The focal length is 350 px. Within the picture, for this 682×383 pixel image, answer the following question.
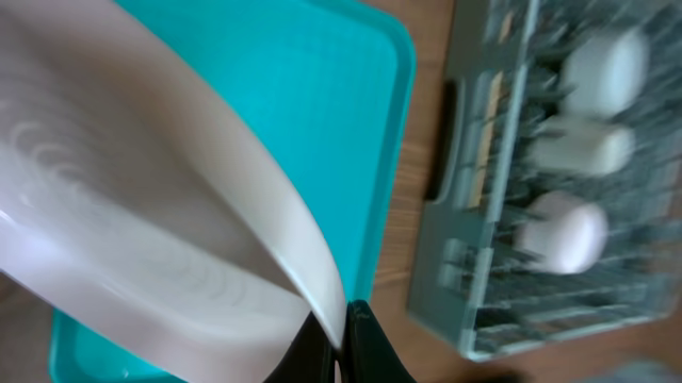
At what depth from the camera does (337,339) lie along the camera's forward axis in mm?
72

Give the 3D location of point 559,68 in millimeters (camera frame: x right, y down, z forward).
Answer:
(270, -154, 425)

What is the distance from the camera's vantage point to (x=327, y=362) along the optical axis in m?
0.065

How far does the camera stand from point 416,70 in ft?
1.309

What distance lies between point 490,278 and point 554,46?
1.023 feet

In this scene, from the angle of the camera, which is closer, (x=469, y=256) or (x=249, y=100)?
(x=249, y=100)

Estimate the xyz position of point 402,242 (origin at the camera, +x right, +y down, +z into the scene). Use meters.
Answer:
(0.075, 0.063, 0.437)

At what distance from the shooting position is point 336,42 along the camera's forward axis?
35.1cm

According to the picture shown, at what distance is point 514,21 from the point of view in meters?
0.340

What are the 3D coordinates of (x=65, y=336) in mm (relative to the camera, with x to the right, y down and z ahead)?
(-235, 122, 290)

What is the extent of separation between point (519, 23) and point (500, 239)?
283mm

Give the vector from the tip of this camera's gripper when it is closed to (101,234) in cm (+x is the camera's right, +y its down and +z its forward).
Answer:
(-9.3, -1.7, 3.9)

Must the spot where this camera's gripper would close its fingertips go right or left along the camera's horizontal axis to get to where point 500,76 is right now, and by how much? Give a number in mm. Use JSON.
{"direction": "right", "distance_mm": 163}

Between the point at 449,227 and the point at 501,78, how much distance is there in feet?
0.557

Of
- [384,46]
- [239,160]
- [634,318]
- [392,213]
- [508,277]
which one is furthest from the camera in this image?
[634,318]

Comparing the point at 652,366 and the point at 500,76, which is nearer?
the point at 500,76

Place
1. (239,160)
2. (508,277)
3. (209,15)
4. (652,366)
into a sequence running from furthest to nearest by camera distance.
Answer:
(652,366)
(508,277)
(209,15)
(239,160)

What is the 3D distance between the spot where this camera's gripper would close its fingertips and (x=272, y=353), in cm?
5.8

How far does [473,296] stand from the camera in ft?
1.216

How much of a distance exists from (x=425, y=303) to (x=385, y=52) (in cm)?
30.2

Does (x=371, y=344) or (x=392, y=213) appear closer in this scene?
(x=371, y=344)

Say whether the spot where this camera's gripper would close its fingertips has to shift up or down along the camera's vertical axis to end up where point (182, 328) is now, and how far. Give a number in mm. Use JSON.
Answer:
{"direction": "down", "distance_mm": 24}

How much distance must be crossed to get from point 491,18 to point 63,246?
0.402 meters

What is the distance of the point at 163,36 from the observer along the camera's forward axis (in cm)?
28.7

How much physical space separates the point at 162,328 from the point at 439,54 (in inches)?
15.51

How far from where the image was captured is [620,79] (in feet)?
1.294

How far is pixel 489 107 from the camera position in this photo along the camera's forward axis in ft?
1.197
